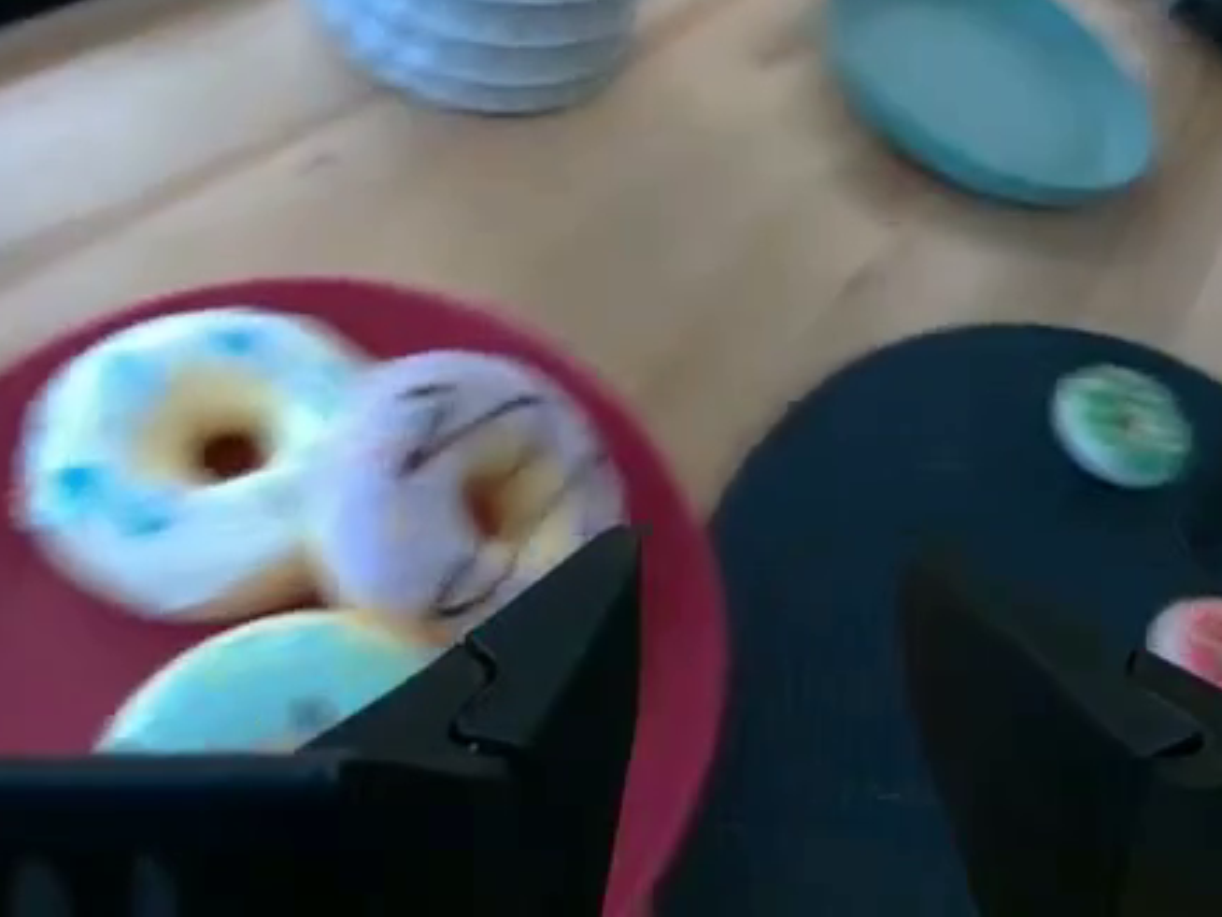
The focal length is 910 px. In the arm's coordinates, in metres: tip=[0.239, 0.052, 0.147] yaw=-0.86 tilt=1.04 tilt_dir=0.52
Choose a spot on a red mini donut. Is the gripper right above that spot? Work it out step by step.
Red mini donut: at (1212, 637)
Going straight down, the gripper lands at: (561, 850)
Offset right in the image ≈ 0.205 m
Offset up in the image ≈ 0.074 m
Image right, in the arm's axes = (cos(yaw), sin(yaw)) = (cos(-0.86), sin(-0.86)) = (0.652, -0.758)
Image up, in the arm's axes = (-sin(yaw), cos(yaw)) = (0.758, 0.652)
Move = offset right * image right + offset up * image up = 0.205 * (0.652, -0.758) + 0.074 * (0.758, 0.652) = (0.190, -0.107) m
Target = tip + move = (0.239, 0.052) + (0.190, -0.107) = (0.429, -0.055) m
Length of the move = sqrt(0.190^2 + (-0.107)^2) = 0.218 m
Lined up (within 0.02 m)? 0.218 >= 0.02, so no
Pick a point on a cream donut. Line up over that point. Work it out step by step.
Cream donut: at (177, 422)
Going straight down, the gripper lands at: (561, 850)
Offset right in the image ≈ -0.111 m
Offset up in the image ≈ 0.085 m
Image right, in the arm's axes = (cos(yaw), sin(yaw)) = (cos(-0.86), sin(-0.86)) = (0.652, -0.758)
Image up, in the arm's axes = (-sin(yaw), cos(yaw)) = (0.758, 0.652)
Move = offset right * image right + offset up * image up = -0.111 * (0.652, -0.758) + 0.085 * (0.758, 0.652) = (-0.008, 0.140) m
Target = tip + move = (0.239, 0.052) + (-0.008, 0.140) = (0.231, 0.192) m
Length of the move = sqrt((-0.008)^2 + 0.140^2) = 0.140 m
Lined up before the move (within 0.02 m)? 0.140 >= 0.02, so no
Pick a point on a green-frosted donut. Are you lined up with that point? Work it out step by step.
Green-frosted donut: at (1119, 416)
Going straight down, the gripper lands at: (561, 850)
Offset right in the image ≈ 0.196 m
Offset up in the image ≈ 0.164 m
Image right, in the arm's axes = (cos(yaw), sin(yaw)) = (cos(-0.86), sin(-0.86)) = (0.652, -0.758)
Image up, in the arm's axes = (-sin(yaw), cos(yaw)) = (0.758, 0.652)
Move = offset right * image right + offset up * image up = 0.196 * (0.652, -0.758) + 0.164 * (0.758, 0.652) = (0.252, -0.042) m
Target = tip + move = (0.239, 0.052) + (0.252, -0.042) = (0.491, 0.010) m
Length of the move = sqrt(0.252^2 + (-0.042)^2) = 0.255 m
Lined up (within 0.02 m)? 0.255 >= 0.02, so no
